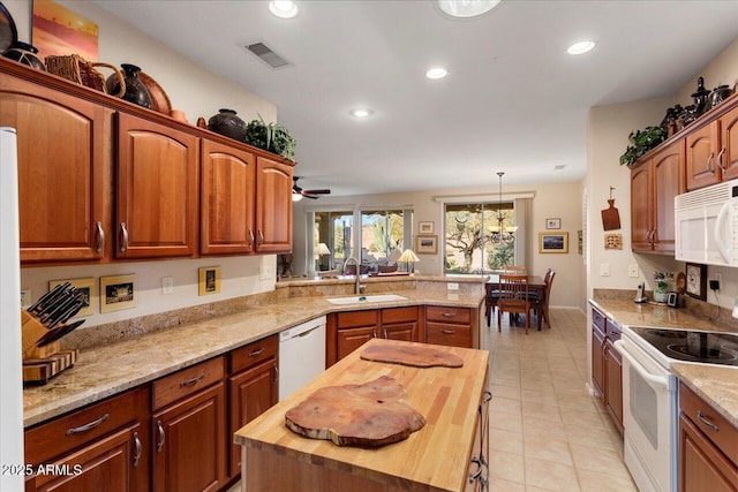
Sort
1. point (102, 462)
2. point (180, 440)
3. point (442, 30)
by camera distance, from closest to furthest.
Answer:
point (102, 462) → point (180, 440) → point (442, 30)

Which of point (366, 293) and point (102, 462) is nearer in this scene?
point (102, 462)

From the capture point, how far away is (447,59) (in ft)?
7.66

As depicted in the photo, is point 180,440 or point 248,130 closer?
point 180,440

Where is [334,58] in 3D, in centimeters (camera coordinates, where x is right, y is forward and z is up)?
(-23, 234, 129)

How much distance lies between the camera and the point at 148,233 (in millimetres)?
1786

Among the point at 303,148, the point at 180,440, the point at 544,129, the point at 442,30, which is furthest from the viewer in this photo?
the point at 303,148

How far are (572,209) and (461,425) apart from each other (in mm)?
7367

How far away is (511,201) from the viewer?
7.70 m

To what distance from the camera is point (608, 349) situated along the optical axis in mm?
2592

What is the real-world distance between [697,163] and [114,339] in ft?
11.7

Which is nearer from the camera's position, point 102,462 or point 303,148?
point 102,462

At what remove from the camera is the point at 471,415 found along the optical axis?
113 cm

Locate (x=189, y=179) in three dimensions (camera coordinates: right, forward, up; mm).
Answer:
(-1063, 2020, 396)

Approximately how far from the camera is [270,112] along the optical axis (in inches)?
123

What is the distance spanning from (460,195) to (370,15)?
644 centimetres

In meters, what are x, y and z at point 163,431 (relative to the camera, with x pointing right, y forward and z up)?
(-0.93, 1.54, -0.84)

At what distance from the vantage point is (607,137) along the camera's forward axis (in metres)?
3.12

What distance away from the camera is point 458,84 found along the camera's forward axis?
8.91 feet

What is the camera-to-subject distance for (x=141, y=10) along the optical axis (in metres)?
1.88

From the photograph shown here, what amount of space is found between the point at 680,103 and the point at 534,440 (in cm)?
298

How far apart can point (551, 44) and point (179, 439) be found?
10.0 ft

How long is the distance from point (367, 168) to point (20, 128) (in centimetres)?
496
